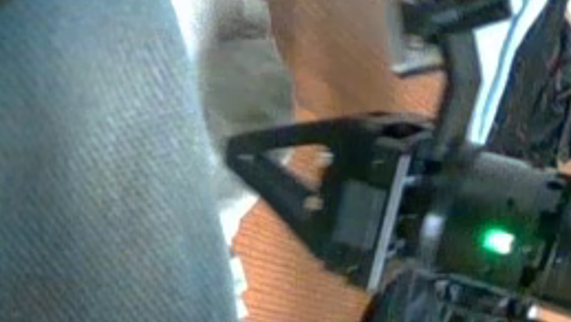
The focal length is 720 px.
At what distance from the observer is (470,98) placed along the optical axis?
320mm

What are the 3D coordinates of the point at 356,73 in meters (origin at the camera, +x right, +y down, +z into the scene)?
(0.051, -0.064, 0.560)

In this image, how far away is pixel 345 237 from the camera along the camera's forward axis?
0.311m

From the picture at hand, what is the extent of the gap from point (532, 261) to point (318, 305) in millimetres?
282

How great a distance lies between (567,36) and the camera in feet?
2.924

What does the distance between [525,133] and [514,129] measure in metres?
0.028

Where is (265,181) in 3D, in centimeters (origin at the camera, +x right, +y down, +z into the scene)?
(-1.1, 1.1, 34.9)

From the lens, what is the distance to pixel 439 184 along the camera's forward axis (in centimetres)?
30.9

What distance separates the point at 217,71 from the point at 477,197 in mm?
172

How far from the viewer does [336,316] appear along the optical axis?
58.2 centimetres

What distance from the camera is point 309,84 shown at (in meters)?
0.508

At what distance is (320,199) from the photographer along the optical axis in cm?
32.7

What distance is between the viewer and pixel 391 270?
0.314 metres

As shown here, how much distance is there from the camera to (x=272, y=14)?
18.27 inches

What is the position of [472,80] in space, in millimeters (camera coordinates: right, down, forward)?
(77, -33, 318)
